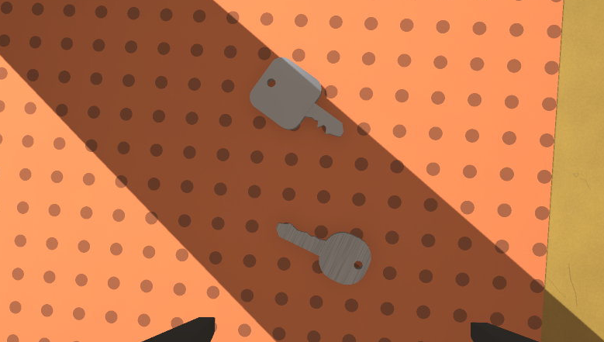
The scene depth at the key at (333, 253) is 16.5 centimetres.
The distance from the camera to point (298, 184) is 17.0 centimetres.
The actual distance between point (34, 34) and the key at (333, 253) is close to 18.1 centimetres.
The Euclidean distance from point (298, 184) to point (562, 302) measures 13.1 centimetres.
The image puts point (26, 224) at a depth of 18.2 centimetres.
